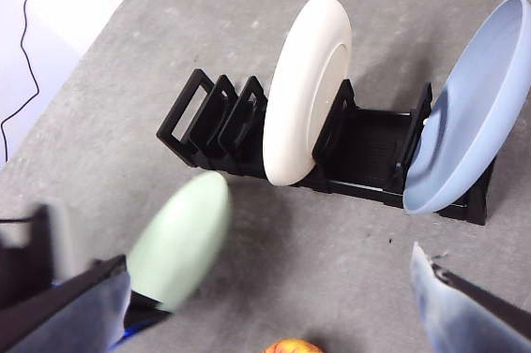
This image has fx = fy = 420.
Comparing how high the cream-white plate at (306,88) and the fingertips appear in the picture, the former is higher.
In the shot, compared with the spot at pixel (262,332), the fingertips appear higher.
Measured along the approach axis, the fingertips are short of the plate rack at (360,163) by 36 cm.
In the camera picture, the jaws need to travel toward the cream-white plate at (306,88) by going up.
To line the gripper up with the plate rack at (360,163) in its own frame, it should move 10 cm right and 8 cm down.
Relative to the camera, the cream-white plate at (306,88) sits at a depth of 37 cm.
